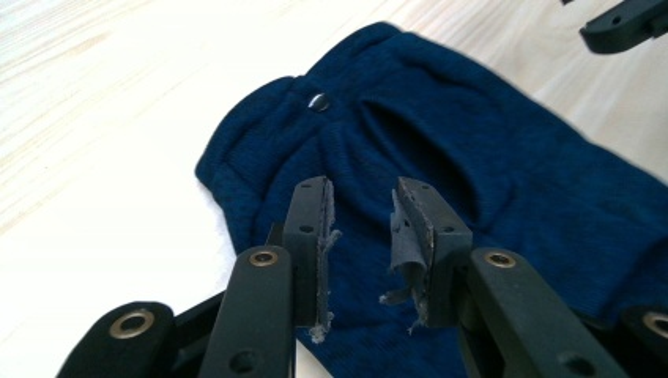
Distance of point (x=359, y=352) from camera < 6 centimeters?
no
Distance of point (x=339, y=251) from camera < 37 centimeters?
yes
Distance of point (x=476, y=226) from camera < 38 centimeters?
yes
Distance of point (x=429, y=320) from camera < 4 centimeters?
no
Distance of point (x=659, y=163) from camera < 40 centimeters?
yes
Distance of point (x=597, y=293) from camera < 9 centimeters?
no
